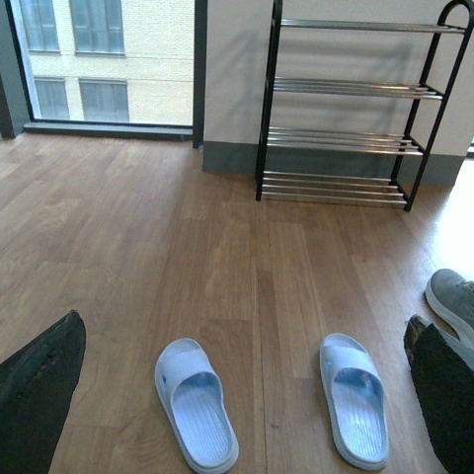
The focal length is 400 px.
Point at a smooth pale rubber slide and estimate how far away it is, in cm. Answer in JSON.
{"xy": [352, 384], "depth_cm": 63.5}
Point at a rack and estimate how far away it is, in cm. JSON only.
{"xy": [389, 192], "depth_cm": 133.9}
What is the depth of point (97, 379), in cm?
68.1
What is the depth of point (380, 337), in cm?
77.4
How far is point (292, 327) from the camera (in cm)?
79.0
